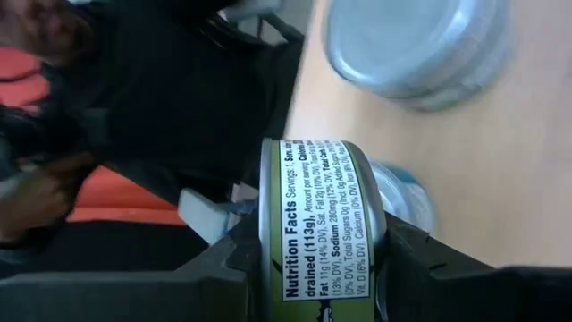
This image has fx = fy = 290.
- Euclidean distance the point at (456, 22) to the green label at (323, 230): 109 mm
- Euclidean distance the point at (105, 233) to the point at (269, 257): 1455 mm
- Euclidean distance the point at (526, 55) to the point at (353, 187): 143 mm
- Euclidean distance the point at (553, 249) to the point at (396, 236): 118 mm
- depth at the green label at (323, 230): 78 mm
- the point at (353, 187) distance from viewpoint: 86 mm
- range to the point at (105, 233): 1257 mm
